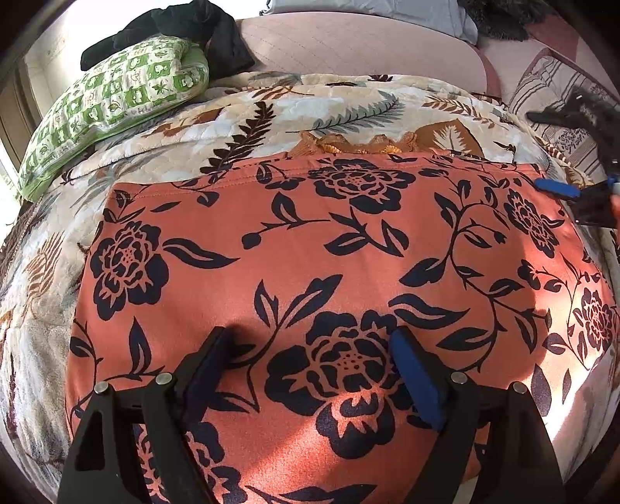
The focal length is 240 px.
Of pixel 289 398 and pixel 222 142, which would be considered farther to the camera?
pixel 222 142

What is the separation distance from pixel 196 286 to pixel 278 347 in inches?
2.11

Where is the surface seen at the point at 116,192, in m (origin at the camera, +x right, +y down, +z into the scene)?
(-0.176, -0.068, 0.156)

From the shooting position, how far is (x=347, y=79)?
1.241 feet

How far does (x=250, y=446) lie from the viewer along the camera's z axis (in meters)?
0.075

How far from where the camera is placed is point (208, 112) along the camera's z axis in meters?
0.288

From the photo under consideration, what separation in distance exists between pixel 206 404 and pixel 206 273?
0.068m

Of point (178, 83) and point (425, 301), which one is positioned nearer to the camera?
point (425, 301)

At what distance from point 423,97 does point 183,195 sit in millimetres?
462

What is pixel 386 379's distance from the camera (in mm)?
88

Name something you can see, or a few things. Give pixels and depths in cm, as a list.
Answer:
- leaf-print blanket (240, 128): 25.6 cm
- orange floral garment (310, 248): 12.4 cm

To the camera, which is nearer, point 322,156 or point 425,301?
point 425,301

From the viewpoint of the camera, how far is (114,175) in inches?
9.34

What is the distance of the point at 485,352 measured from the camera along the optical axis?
0.288 ft

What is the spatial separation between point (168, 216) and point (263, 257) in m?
0.086

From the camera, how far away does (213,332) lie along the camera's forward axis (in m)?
0.095

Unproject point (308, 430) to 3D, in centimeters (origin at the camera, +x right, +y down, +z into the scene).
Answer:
(0.0, 6.6, 7.9)

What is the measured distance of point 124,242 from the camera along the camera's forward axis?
13.0cm
